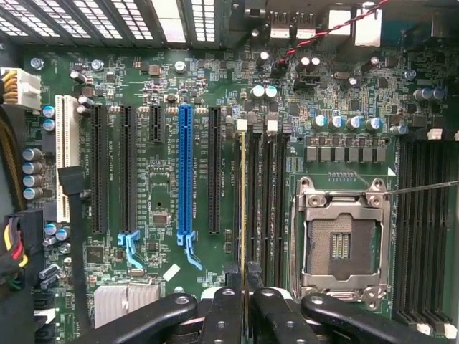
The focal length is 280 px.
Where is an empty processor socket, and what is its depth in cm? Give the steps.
Position in the image: (343, 240)
Edges: (305, 242), (388, 244)
Size in the image = sqrt((388 - 305)^2 + (244 - 242)^2) = 83 px
Real size: about 6.5 cm
Depth = focal length * real size / size in the image = 280 * 6.5 / 83 = 21.9 cm
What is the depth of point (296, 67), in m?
0.20
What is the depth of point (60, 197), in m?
0.19
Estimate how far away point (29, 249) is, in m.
0.19
